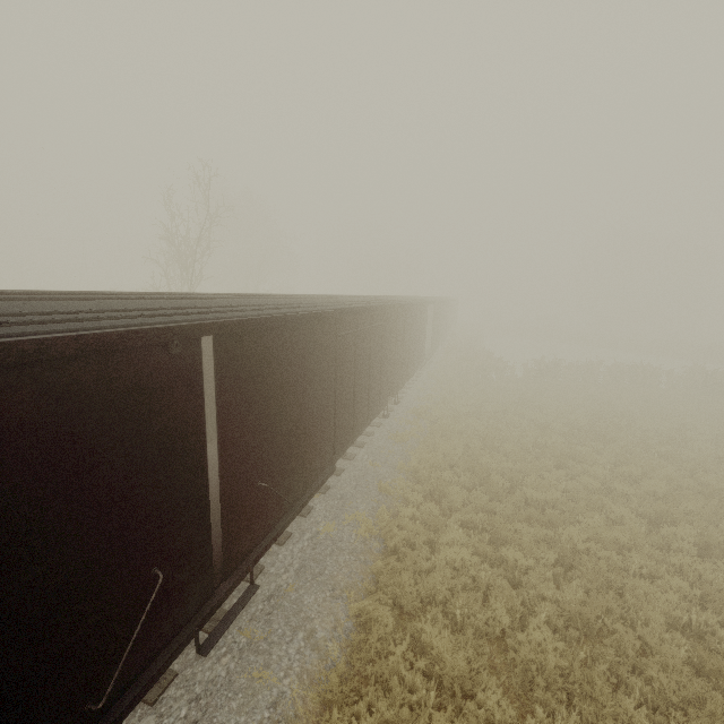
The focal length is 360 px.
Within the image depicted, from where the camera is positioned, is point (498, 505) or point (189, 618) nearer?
point (189, 618)

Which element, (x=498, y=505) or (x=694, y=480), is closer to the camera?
(x=498, y=505)

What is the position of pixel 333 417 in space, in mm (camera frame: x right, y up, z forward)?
(-656, -1274, 8234)

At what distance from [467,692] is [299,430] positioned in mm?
4671

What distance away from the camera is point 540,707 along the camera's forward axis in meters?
5.06

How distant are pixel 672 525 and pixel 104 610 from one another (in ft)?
40.0

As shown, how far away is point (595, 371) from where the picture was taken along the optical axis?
2508cm

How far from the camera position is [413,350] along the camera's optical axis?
17734mm

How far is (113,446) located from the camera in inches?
125

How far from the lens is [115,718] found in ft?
10.9

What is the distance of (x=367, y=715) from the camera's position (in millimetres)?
4840

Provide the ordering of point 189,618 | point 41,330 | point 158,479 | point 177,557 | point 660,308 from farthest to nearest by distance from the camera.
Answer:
point 660,308 > point 189,618 > point 177,557 > point 158,479 > point 41,330

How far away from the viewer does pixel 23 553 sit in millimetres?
2590

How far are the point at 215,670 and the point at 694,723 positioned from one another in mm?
6435

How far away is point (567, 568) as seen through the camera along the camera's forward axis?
7945mm

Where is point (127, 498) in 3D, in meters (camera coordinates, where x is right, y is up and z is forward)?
(-2.17, -1.26, 3.35)

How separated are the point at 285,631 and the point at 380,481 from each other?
183 inches

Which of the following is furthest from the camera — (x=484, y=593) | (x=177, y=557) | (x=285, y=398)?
(x=484, y=593)

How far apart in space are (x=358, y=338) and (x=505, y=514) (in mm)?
5953

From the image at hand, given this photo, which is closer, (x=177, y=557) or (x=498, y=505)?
(x=177, y=557)

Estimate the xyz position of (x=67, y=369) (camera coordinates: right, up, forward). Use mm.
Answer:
(-2248, -56, 2762)

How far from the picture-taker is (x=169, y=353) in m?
3.66
